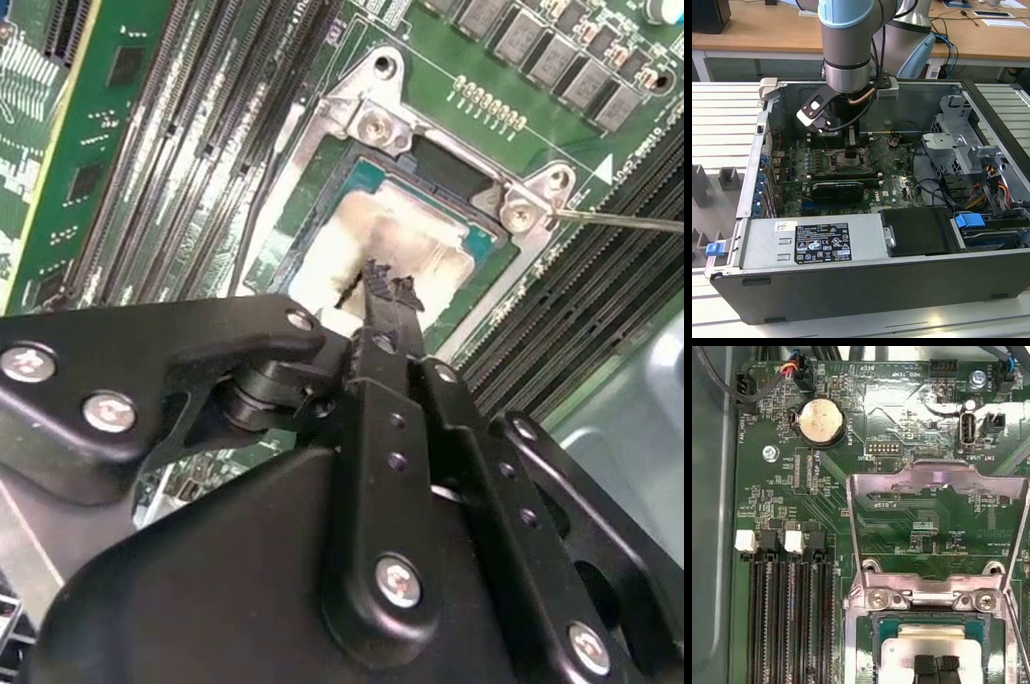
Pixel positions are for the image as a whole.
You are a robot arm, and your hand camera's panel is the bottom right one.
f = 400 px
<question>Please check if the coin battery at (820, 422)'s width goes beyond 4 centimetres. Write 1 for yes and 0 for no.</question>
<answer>0</answer>
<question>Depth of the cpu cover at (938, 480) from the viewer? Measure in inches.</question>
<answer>Approx. 6.7 inches.</answer>
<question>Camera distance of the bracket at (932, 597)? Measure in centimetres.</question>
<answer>Approx. 17.3 centimetres.</answer>
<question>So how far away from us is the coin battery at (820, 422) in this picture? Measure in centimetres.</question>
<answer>Approx. 17.8 centimetres.</answer>
